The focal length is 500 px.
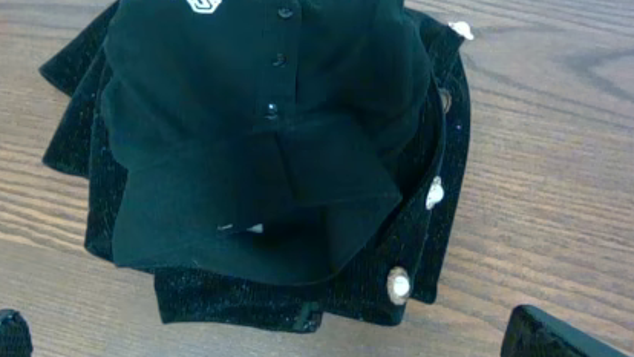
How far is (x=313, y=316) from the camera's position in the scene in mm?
340

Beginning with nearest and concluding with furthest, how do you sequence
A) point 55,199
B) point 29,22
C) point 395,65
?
point 395,65, point 55,199, point 29,22

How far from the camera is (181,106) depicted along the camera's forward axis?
1.075 feet

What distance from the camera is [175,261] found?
0.32m

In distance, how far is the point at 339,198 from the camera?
33.0cm

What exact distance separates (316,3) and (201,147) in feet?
0.46

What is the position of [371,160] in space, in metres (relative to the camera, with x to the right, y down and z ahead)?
(0.035, -0.013, 0.340)

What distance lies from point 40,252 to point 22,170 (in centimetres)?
7.7

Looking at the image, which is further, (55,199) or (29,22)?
(29,22)

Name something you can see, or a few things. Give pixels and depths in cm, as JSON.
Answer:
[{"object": "white logo", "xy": [207, 2], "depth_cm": 34.2}]

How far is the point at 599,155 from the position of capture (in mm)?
437

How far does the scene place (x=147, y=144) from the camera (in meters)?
0.33

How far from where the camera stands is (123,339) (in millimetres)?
358

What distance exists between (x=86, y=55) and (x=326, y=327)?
30.8cm

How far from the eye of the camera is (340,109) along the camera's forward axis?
34.5 cm

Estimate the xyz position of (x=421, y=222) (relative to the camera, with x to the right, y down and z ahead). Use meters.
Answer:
(0.070, 0.030, 0.353)

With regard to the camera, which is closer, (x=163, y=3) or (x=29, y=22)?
(x=163, y=3)

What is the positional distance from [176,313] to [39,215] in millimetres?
153
